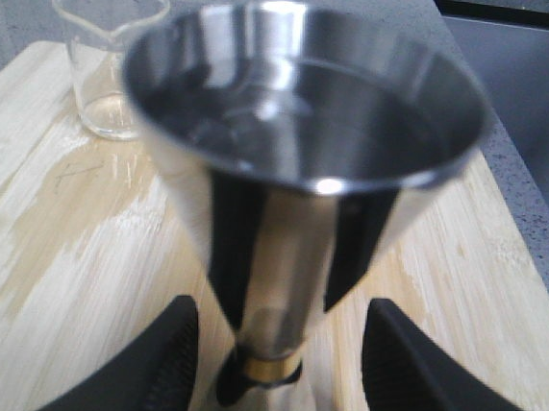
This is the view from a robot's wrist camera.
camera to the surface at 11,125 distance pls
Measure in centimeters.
roughly 24.1 cm
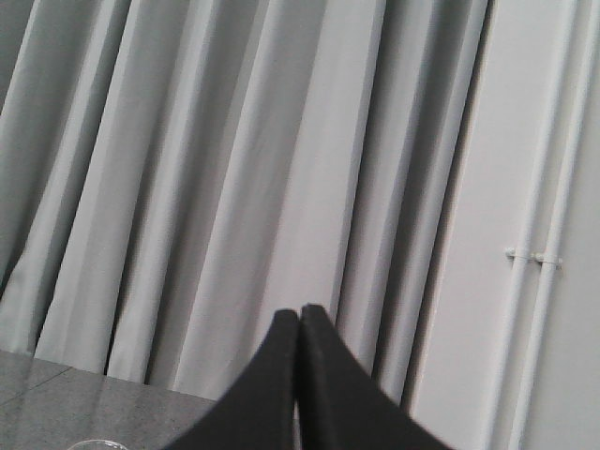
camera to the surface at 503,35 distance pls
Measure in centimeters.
roughly 81.6 cm
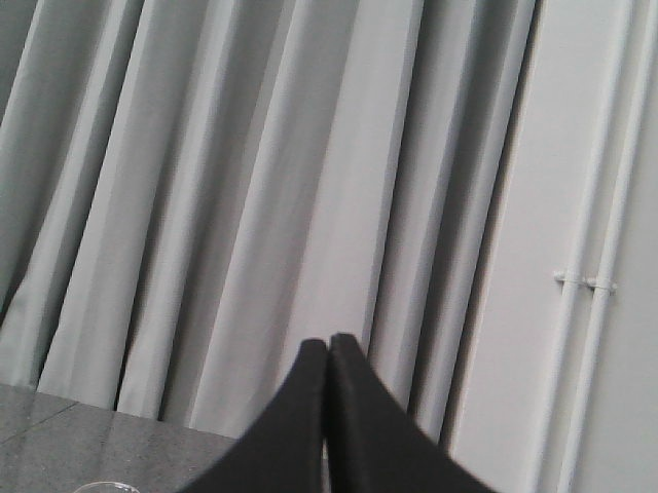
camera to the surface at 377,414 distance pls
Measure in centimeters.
roughly 8.1 cm
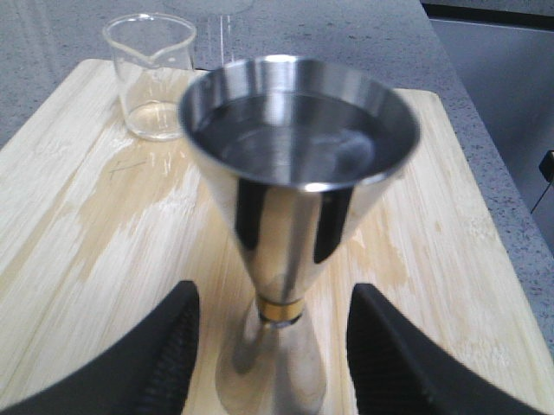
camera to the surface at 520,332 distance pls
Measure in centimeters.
roughly 18.9 cm
